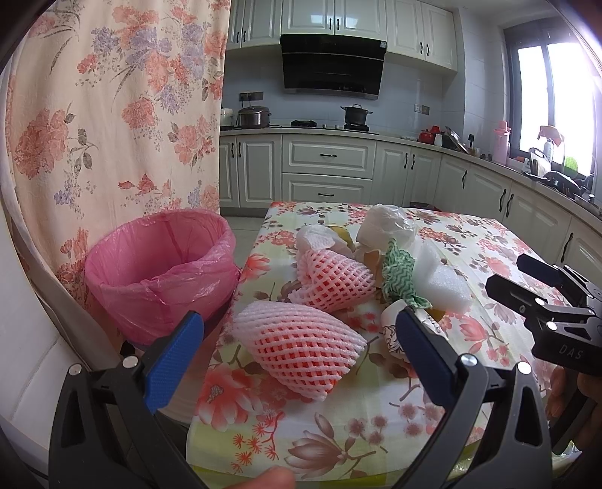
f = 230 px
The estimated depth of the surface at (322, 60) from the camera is 61 in.
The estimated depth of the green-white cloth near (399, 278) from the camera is 10 in.
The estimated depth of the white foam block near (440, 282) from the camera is 9 in.
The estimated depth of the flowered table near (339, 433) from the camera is 6 in.
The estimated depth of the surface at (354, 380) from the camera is 8 in.
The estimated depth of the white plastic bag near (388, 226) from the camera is 12 in.
